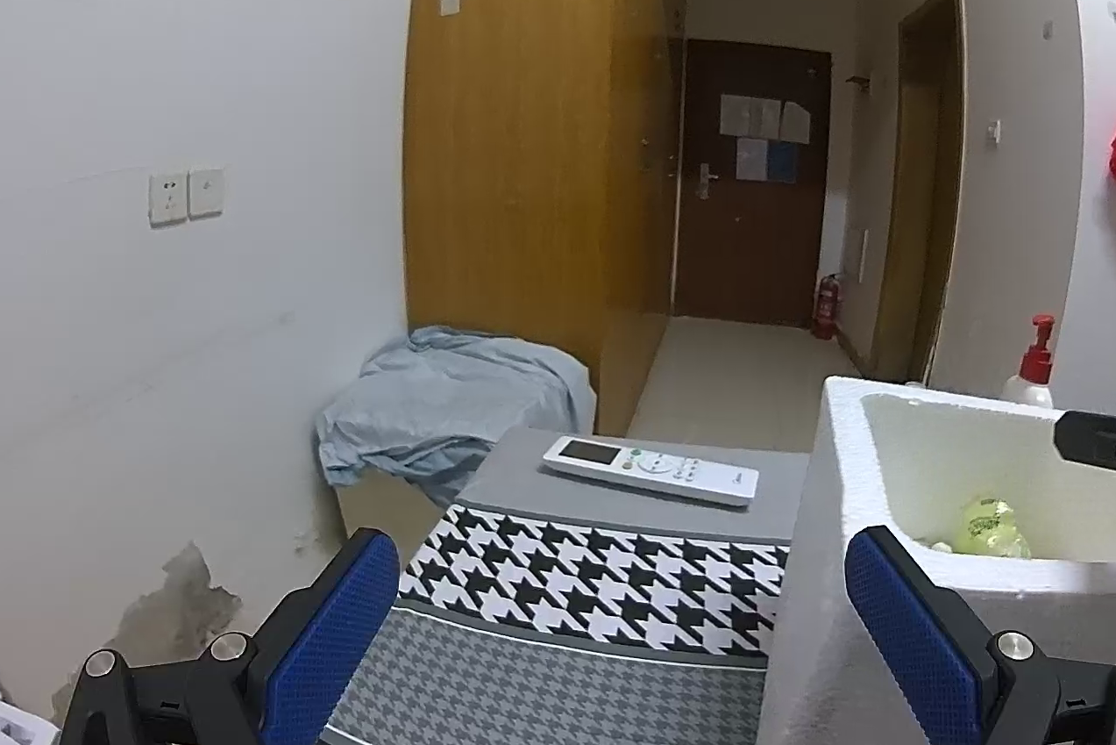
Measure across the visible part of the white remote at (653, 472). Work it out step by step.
Real size ≈ 19.3 cm
Edge pixels: (545, 452), (756, 492)
Size in the image = √((756 - 545)² + (492 - 452)²) = 215 px
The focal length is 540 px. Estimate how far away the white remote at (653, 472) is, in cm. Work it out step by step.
Depth = focal length × real size / size in the image = 540 × 19.3 / 215 = 48.5 cm
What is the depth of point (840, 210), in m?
3.505
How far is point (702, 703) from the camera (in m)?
0.258
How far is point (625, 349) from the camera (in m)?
1.922
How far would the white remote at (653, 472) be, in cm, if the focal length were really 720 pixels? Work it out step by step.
Depth = focal length × real size / size in the image = 720 × 19.3 / 215 = 64.6 cm
